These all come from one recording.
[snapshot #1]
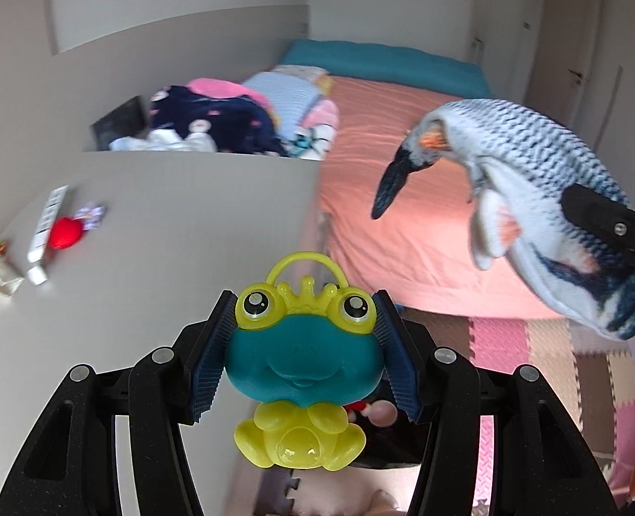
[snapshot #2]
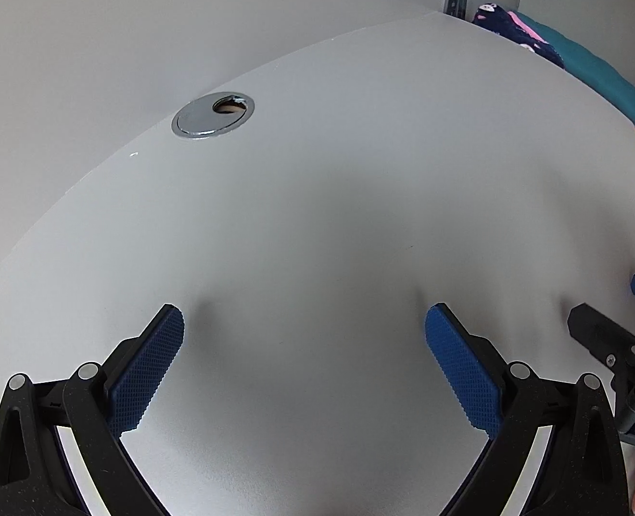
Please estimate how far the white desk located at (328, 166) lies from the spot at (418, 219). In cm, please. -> 5.8 cm.
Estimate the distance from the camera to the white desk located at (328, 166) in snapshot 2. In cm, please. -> 16.0 cm.
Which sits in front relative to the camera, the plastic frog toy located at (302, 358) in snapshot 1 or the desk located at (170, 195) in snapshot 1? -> The plastic frog toy.
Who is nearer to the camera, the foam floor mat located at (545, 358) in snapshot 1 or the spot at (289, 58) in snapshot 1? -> The foam floor mat located at (545, 358) in snapshot 1.
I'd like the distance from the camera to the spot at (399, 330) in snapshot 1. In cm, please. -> 9.4 cm.
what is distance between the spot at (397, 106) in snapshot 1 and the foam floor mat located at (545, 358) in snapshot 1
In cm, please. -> 137.4 cm.
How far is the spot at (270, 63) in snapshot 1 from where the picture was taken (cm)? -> 141.9 cm.
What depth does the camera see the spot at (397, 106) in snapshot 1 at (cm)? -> 131.0 cm.
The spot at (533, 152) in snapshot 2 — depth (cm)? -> 18.2 cm.
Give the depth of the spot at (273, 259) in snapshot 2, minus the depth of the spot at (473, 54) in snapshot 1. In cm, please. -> -274.7 cm.
